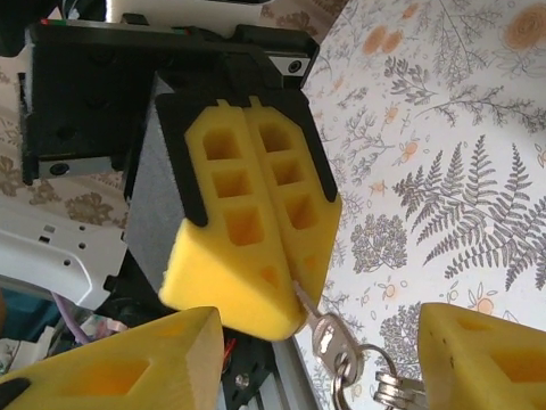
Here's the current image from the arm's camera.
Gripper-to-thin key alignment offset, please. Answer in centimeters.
right: 0 cm and down: 1 cm
